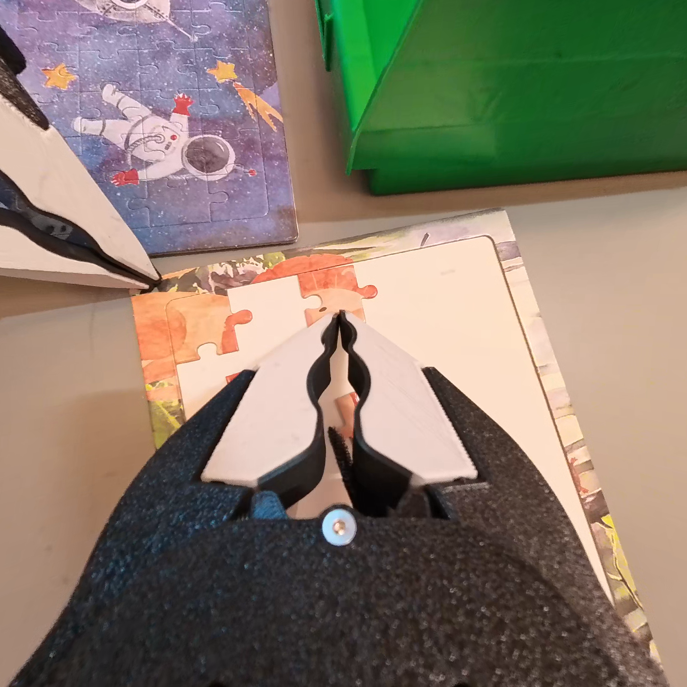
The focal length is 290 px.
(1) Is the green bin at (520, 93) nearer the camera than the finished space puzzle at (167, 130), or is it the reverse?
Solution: Comparing how far the green bin at (520, 93) and the finished space puzzle at (167, 130) are from the camera, the nearer is the green bin.
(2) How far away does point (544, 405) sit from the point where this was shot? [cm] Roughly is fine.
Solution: Point (544, 405) appears at a camera distance of 16 centimeters.
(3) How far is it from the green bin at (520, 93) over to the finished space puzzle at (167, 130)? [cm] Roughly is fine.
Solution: From the green bin at (520, 93) to the finished space puzzle at (167, 130) it is 17 centimeters.
